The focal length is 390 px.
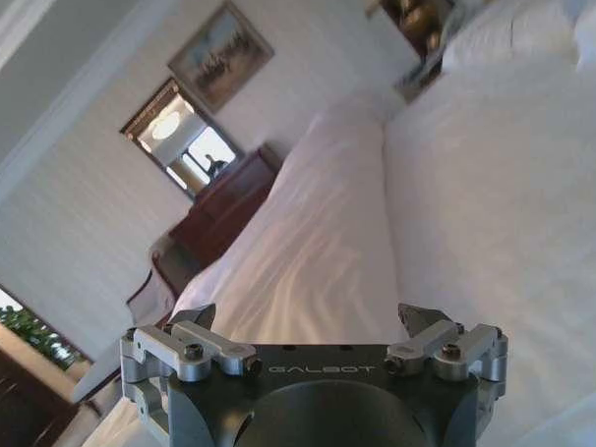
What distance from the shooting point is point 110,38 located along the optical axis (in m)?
3.316

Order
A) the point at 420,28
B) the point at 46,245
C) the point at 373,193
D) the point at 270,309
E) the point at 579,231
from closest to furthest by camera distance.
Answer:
the point at 579,231 → the point at 270,309 → the point at 373,193 → the point at 420,28 → the point at 46,245

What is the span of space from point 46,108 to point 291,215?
3612mm

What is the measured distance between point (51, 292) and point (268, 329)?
14.729 ft

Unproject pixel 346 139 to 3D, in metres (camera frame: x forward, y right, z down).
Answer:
(1.230, 0.154, -0.270)

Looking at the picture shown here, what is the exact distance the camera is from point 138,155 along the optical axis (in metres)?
3.683

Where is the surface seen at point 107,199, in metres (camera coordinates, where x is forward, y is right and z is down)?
(3.821, -1.914, -0.238)

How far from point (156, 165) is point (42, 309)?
86.08 inches

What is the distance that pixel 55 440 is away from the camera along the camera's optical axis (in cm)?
435.0

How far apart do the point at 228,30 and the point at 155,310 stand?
2716 mm

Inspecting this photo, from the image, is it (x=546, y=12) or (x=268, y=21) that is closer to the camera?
(x=546, y=12)

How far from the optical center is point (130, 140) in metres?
3.627

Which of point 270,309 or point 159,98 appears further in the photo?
point 159,98

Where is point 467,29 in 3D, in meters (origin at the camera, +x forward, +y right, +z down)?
(1.496, 0.658, -0.753)

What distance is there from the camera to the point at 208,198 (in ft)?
10.972

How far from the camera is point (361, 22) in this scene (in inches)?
130.71

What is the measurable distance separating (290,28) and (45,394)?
496.2cm

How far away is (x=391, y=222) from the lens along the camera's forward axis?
2.935 ft

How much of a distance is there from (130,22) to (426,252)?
141.45 inches

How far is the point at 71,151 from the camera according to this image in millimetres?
3673

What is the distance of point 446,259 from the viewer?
2.103 ft

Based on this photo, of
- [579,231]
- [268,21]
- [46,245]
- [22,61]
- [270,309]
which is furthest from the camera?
[46,245]

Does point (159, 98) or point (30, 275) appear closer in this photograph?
point (159, 98)
